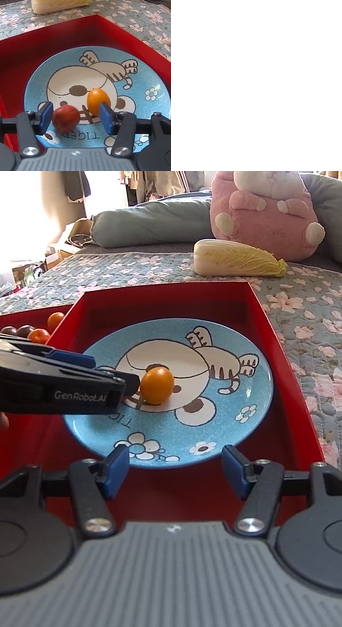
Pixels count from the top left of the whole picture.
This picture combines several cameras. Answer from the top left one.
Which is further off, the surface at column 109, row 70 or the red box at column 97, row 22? red box at column 97, row 22
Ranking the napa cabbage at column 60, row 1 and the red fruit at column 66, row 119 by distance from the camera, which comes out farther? napa cabbage
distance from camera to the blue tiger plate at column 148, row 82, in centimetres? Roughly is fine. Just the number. 24
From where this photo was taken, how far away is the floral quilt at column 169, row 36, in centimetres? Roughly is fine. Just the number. 39
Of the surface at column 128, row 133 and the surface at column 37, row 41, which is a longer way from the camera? surface at column 37, row 41
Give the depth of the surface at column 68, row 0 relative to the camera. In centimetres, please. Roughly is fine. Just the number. 43
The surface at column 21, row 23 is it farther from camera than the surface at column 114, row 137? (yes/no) yes
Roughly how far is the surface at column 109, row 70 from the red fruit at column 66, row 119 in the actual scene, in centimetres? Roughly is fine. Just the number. 13
